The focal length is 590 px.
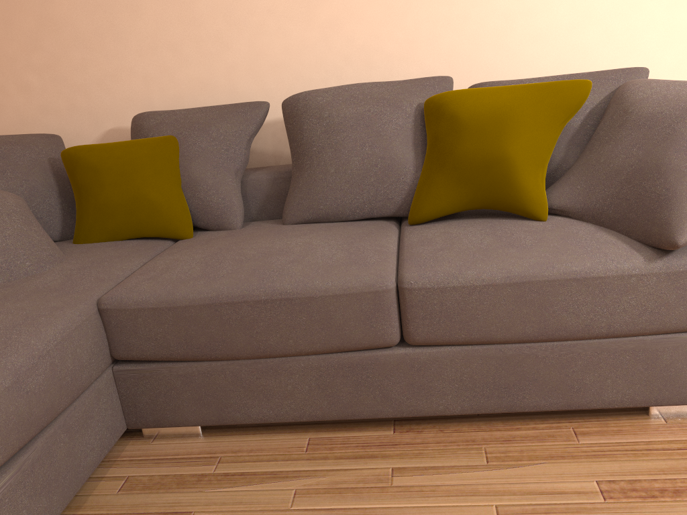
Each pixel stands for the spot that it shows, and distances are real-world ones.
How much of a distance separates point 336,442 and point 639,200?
4.06ft

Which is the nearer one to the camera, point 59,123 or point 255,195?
point 255,195

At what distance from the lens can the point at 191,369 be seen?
6.57ft

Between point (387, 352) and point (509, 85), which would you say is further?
point (509, 85)

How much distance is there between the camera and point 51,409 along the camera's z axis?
1.69m

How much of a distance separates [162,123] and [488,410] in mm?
1982

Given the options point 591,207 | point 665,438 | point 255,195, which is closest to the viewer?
point 665,438

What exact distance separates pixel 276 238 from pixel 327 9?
1.34 meters

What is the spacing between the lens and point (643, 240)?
5.96ft

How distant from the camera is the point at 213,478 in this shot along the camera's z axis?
1.87m

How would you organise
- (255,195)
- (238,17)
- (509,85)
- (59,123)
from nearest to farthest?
(509,85)
(255,195)
(238,17)
(59,123)

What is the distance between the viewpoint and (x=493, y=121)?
217 centimetres

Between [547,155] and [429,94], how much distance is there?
2.12 ft

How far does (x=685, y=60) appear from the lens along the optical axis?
286 centimetres

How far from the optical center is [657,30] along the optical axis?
2.84 meters

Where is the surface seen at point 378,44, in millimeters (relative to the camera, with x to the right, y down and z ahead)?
(177, -1070, 2987)

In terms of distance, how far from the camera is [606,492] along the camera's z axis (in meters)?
1.61

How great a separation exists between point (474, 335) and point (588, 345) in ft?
1.14

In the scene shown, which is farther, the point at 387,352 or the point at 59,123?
the point at 59,123

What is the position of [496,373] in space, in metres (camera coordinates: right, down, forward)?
(0.48, 0.37, 1.89)

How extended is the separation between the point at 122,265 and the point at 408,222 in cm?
113

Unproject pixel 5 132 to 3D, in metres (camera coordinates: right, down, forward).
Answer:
(-1.89, -0.70, 3.34)

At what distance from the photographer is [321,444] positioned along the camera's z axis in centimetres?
197
